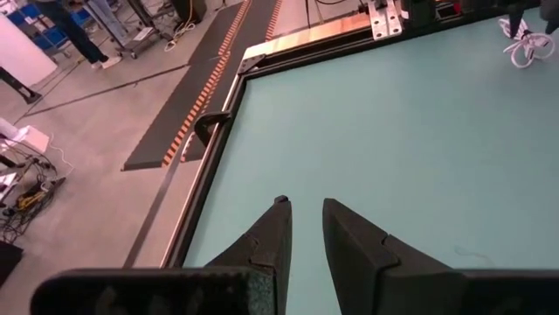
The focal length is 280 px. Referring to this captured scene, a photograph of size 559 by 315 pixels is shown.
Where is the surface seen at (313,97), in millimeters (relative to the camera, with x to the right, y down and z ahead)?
(61, -121, 551)

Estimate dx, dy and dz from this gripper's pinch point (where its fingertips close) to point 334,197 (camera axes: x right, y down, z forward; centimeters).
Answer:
(6.0, 3.1, 26.9)

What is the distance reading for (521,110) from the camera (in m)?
0.37

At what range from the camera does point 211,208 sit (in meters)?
0.46

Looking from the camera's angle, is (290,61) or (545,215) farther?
(290,61)

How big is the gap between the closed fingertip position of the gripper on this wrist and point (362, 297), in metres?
0.05

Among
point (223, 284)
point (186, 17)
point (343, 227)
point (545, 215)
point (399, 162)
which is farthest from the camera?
point (186, 17)

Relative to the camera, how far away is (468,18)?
1.700ft

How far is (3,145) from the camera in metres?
2.52

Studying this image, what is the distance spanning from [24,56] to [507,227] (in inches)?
208.88

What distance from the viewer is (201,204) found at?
0.47 m

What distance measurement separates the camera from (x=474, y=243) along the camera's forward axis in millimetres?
278

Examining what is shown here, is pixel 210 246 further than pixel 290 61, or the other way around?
pixel 290 61

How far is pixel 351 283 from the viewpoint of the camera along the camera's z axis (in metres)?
0.07

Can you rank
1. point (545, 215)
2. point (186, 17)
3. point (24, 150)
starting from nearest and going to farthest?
point (545, 215), point (24, 150), point (186, 17)

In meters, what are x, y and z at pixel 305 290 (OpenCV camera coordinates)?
(0.026, 0.143, 0.311)

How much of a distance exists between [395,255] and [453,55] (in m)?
0.54

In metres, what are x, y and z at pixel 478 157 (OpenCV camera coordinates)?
(0.242, -0.003, 0.345)

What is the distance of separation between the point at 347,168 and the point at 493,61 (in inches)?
11.71

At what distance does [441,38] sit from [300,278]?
1.638 ft

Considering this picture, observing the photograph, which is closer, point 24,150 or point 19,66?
point 24,150

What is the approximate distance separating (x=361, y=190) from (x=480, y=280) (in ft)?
1.14

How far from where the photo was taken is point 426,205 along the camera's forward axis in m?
0.32

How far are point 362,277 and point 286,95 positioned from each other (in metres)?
0.54

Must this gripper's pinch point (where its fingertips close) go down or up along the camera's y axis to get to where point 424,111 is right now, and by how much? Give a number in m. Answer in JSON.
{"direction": "up", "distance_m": 0.093}

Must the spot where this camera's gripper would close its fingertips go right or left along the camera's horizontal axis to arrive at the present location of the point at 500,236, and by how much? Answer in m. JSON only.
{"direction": "right", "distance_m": 0.204}

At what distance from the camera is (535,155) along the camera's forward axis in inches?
12.64
